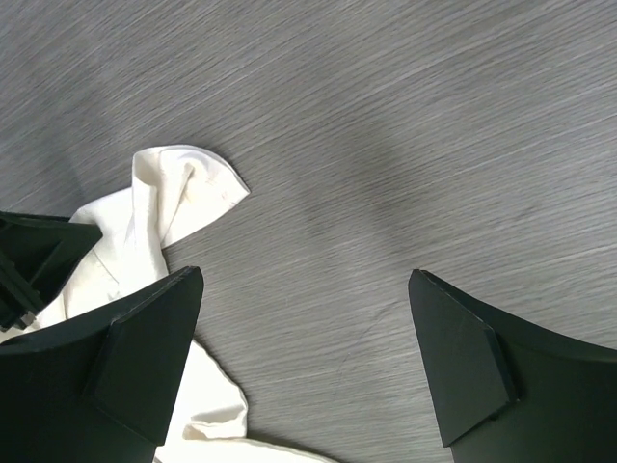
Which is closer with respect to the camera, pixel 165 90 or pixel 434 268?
pixel 434 268

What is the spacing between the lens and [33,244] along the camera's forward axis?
0.256 metres

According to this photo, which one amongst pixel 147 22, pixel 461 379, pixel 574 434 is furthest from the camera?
pixel 147 22

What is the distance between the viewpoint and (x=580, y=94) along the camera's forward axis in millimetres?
199

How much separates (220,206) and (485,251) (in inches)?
7.12

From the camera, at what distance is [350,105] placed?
236 mm

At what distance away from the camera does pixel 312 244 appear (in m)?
0.262

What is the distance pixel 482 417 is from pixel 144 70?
296 millimetres

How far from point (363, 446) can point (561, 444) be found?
25.0cm

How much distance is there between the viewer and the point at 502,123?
0.213m

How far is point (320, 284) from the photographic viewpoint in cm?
26.6

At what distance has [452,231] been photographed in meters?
0.232

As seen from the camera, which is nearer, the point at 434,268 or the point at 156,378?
the point at 156,378

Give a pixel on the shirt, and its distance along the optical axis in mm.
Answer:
(183, 188), 282 mm

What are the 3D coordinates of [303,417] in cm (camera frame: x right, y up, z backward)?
(-0.5, -14.5, -29.2)

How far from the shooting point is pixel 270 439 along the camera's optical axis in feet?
1.004

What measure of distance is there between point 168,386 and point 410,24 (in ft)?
0.724

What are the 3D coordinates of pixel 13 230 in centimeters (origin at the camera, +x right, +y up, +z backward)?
(-19.2, 0.1, -24.1)
